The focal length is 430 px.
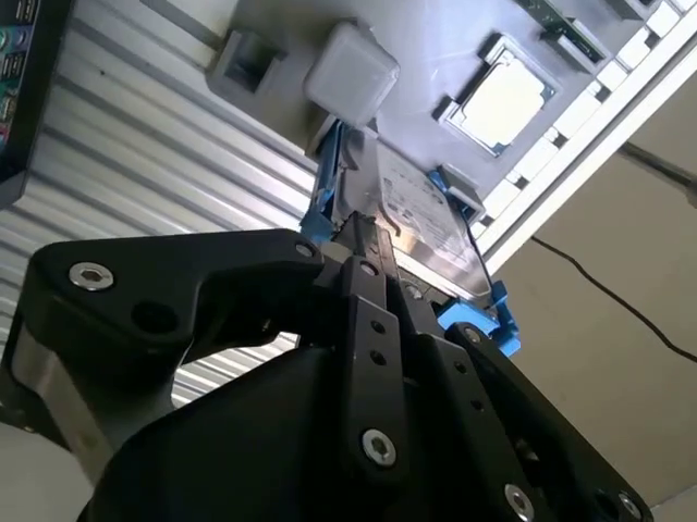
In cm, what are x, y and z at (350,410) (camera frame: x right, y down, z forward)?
(0.1, 2.5, 7.0)

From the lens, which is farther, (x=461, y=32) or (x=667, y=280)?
(x=667, y=280)

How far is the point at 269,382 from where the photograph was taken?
0.077m

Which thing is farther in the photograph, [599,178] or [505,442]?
[599,178]

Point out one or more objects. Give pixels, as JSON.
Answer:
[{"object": "disk", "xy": [419, 219]}]

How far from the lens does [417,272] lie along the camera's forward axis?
20.3 cm

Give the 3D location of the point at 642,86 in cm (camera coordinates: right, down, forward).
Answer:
(21.3, -12.5, 30.8)

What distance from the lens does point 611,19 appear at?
0.935 feet

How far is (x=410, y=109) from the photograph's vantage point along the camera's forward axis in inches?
12.12

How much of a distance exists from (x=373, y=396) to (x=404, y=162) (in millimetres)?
261

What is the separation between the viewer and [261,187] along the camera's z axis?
1.170 feet

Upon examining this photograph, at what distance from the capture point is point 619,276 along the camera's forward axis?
151.9 centimetres

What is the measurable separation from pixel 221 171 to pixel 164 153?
4.5 cm

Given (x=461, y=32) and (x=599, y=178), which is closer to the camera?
(x=461, y=32)

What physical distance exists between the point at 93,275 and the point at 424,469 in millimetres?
66

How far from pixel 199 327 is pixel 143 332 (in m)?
0.025

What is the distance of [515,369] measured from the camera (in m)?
0.110

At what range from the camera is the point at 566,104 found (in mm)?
310
